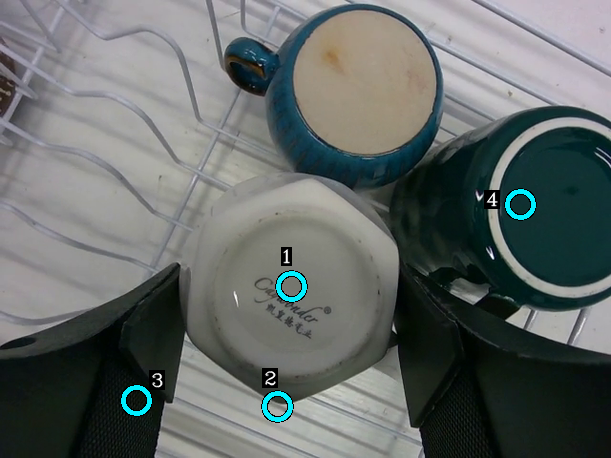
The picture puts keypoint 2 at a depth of 23 centimetres.
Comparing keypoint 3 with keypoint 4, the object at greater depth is keypoint 4.
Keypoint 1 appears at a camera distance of 11 centimetres.
